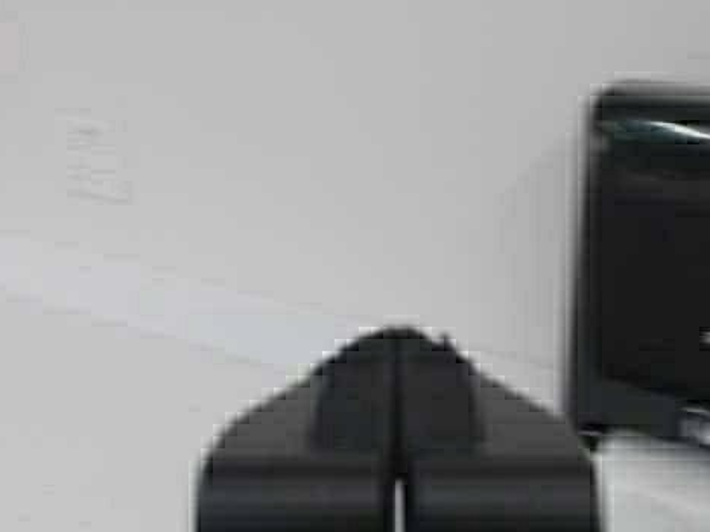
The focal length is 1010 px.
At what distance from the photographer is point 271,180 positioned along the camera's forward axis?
3.981 feet

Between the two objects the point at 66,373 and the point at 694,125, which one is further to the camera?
the point at 66,373

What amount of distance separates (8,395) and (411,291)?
49.2 cm

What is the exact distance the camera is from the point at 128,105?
130.8 centimetres

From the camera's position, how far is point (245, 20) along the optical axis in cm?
118.0

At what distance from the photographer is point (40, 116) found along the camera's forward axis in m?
1.400

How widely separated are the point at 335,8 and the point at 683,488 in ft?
2.042

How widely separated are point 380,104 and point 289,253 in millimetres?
225

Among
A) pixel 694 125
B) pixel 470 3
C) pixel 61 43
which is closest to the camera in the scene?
pixel 694 125

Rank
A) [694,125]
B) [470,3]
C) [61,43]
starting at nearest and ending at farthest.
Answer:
[694,125]
[470,3]
[61,43]

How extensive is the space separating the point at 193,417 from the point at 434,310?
303 mm

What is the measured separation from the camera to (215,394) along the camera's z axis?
1.229 meters

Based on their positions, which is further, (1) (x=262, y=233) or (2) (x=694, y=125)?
(1) (x=262, y=233)

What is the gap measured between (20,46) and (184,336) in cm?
44.5

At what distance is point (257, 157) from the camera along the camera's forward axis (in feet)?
3.992

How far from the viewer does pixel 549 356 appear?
1.068 metres

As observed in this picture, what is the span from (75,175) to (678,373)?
890 millimetres

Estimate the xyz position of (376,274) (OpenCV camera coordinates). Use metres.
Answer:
(0.025, 0.010, 1.163)

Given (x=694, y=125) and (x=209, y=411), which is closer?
(x=694, y=125)

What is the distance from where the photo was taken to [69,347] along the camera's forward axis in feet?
4.434

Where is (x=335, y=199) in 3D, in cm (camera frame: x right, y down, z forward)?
(-2.2, -7.6, 117.2)

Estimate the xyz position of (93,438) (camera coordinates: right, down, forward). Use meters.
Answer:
(-0.285, 0.189, 1.110)

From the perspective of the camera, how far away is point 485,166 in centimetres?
105.8
